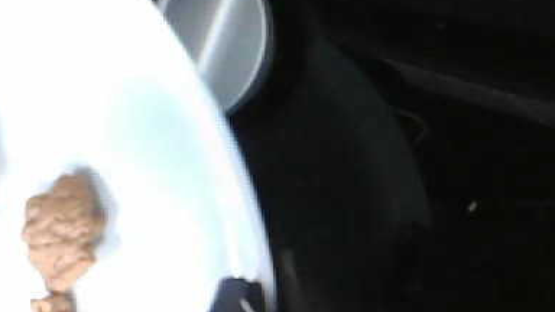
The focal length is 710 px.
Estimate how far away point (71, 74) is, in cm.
13.4
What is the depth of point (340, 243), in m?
0.165
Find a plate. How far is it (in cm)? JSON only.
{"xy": [3, 10], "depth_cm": 13.7}
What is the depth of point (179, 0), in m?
0.148
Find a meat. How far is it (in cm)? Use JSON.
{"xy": [64, 217], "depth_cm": 13.7}
